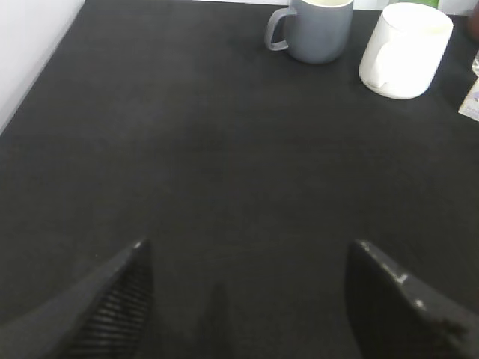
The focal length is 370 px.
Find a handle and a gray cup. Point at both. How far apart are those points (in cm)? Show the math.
Handle: pixel (275, 46), depth ~ 49.7 cm
Gray cup: pixel (316, 24), depth ~ 45.7 cm
Offset in the image plane ~ 5.0 cm
Depth offset = 49.7 - 45.7 = 4.0 cm
Straight-line distance = sqrt(offset in the image plane**2 + depth offset**2) = sqrt(5.0**2 + 4.0**2) = 6.4 cm
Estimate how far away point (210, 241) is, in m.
0.318
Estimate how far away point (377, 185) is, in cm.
36.6
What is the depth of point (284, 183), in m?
0.364
